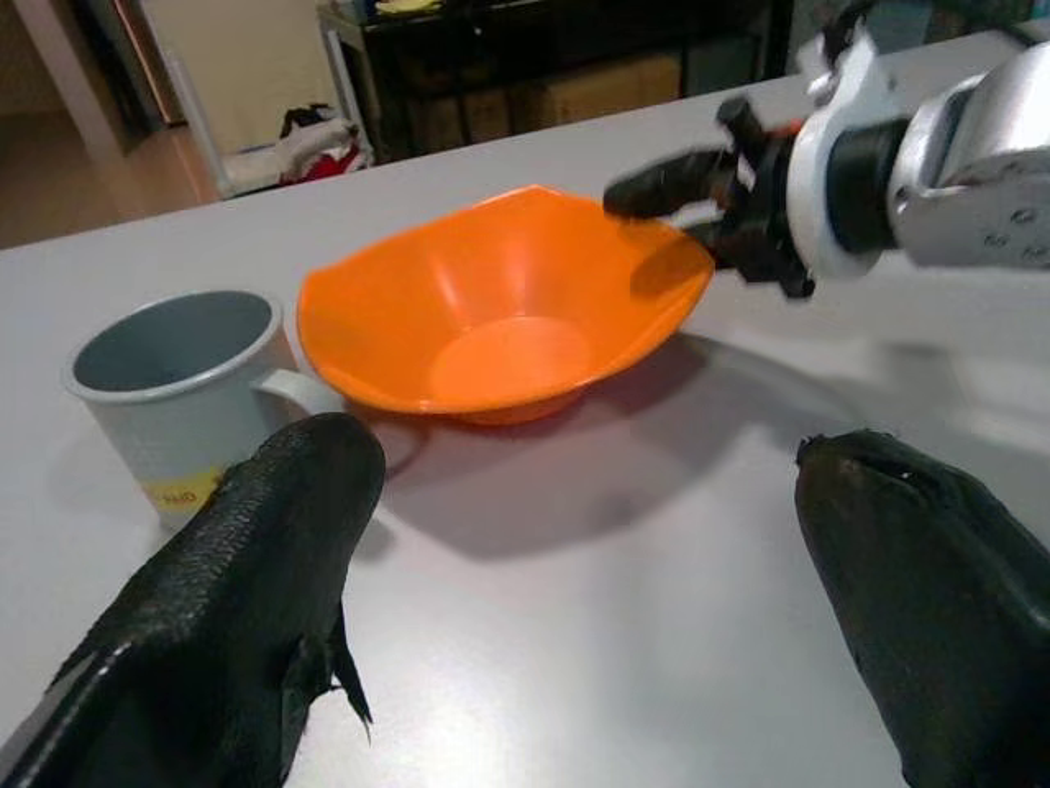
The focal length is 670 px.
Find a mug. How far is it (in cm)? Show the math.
Pixel: (220, 378)
Edge pixels: (114, 447), (282, 329)
Apparent size = √((282 - 114)² + (447 - 329)²) = 205 px
True size ≈ 7.7 cm
Depth = focal length × true size / apparent size = 670 × 7.7 / 205 = 25.2 cm
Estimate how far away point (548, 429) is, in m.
0.318
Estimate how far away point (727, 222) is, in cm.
27.4
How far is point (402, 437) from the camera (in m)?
0.323
